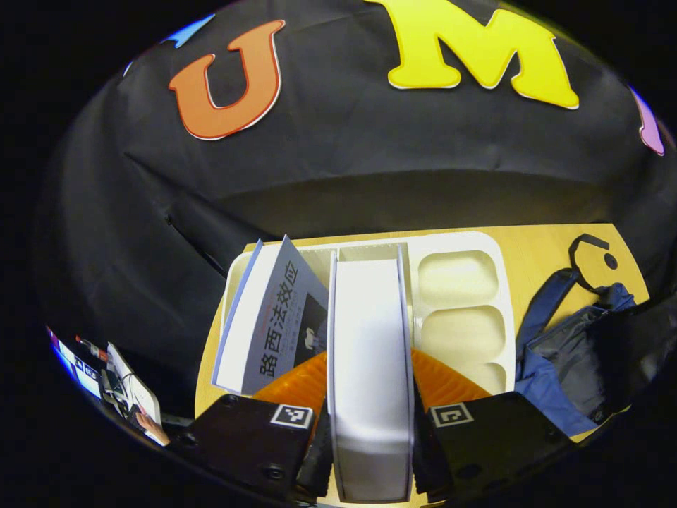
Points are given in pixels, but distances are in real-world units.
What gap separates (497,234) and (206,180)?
688mm

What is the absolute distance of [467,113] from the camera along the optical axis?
0.243 metres

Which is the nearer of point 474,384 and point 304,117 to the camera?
point 474,384

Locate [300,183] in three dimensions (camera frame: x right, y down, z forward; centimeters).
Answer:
(-8.0, -15.8, 42.1)

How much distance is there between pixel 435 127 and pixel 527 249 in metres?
0.342

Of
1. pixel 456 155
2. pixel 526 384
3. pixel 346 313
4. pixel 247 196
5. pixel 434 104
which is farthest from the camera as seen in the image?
pixel 247 196

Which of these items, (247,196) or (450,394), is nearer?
(450,394)

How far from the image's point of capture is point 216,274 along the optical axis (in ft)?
2.524

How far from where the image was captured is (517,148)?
0.250 m

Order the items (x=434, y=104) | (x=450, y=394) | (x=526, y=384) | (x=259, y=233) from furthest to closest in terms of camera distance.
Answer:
(x=259, y=233) > (x=434, y=104) > (x=526, y=384) > (x=450, y=394)

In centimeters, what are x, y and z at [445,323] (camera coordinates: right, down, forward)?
(10.7, 8.1, 19.9)

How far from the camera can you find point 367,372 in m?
0.098

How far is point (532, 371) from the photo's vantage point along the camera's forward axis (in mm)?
189

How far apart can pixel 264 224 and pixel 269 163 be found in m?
0.197

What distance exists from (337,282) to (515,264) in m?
0.403

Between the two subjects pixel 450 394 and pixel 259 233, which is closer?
pixel 450 394

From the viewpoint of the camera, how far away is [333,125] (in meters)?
0.320

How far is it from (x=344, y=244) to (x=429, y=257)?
0.096 meters

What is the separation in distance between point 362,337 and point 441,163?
1.157ft

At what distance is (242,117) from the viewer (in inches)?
12.50

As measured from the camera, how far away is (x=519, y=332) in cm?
25.5

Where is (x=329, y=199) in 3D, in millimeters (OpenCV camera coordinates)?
(-20, -126, 444)

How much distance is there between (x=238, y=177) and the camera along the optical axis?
43.2cm
